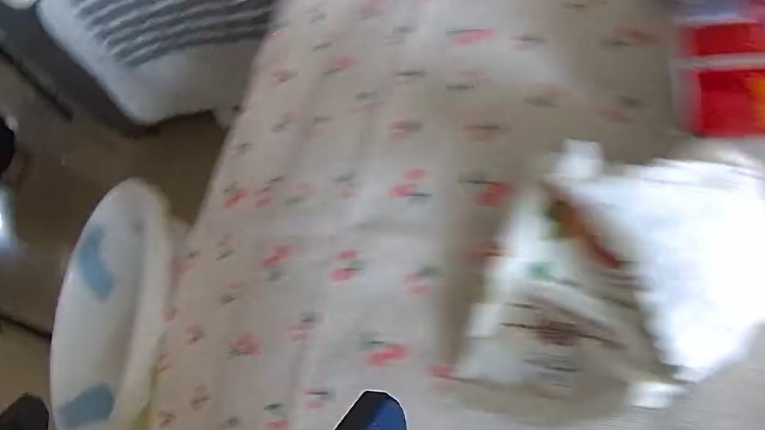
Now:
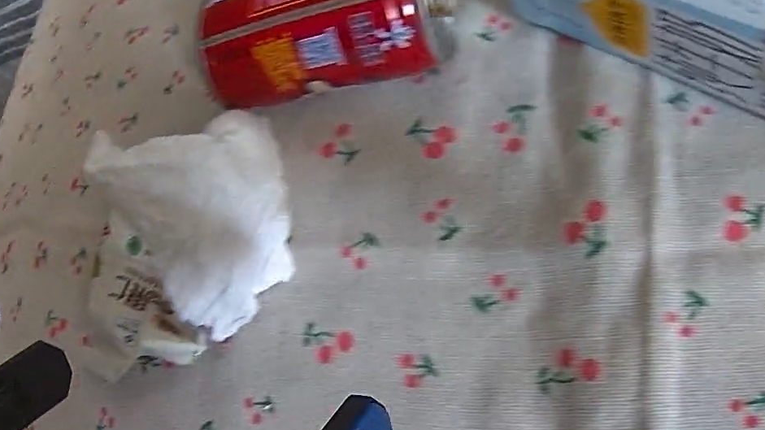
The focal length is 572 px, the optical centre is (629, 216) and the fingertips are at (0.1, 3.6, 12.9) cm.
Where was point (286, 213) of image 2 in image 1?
out of view
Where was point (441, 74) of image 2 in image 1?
out of view
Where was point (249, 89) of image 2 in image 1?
[727, 119]
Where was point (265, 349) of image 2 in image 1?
[739, 389]
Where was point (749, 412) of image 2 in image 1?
out of view
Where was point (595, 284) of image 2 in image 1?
out of view
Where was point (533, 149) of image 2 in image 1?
out of view
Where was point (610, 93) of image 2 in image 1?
out of view
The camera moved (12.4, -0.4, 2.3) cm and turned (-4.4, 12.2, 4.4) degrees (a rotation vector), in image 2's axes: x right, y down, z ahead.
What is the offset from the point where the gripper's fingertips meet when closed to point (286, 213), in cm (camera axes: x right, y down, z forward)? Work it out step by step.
In image 1: out of view, so can't triangulate
Estimated depth ~ 16.3 cm
Right of the camera ~ -11.2 cm
Down from the camera ~ -0.1 cm
From the fingertips = (right, down, depth) - fingertips = (-11.2, -0.1, 16.3) - (0.1, 3.6, 12.9) = (-11.3, -3.7, 3.4) cm
Would the fingertips close on that exact spot? no
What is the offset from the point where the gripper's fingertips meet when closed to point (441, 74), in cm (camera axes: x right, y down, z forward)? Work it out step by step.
In image 1: out of view, so can't triangulate
Estimated depth ~ 19.4 cm
Right of the camera ~ -6.8 cm
Down from the camera ~ -5.1 cm
From the fingertips = (right, down, depth) - fingertips = (-6.8, -5.1, 19.4) - (0.1, 3.6, 12.9) = (-6.9, -8.7, 6.5) cm
Would the fingertips close on that exact spot? no
